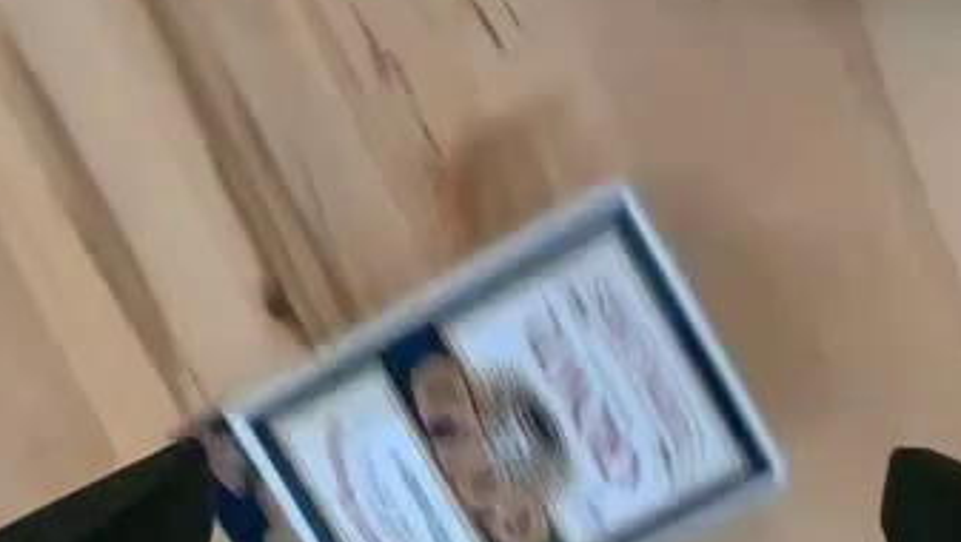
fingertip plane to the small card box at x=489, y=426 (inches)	2.4
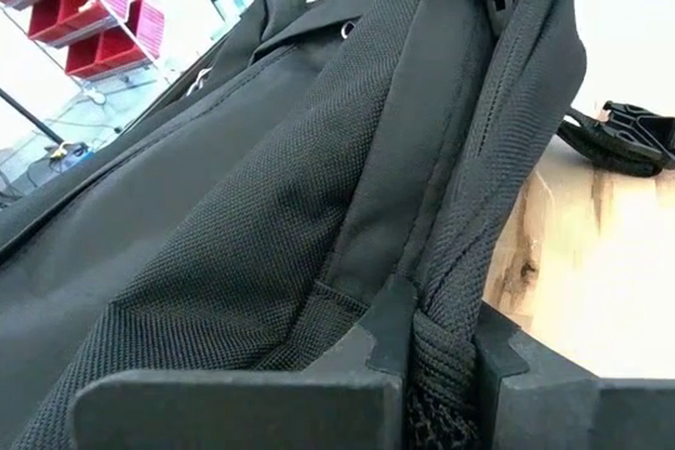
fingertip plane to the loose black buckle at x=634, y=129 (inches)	3.6
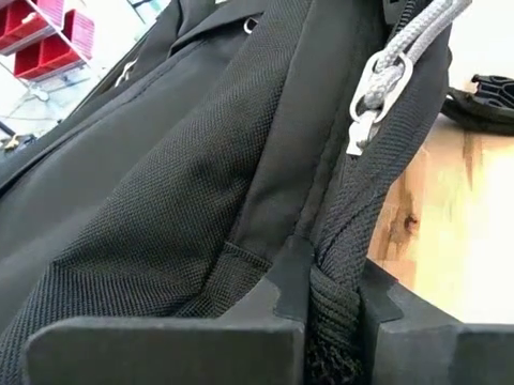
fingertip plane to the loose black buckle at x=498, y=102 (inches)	3.6
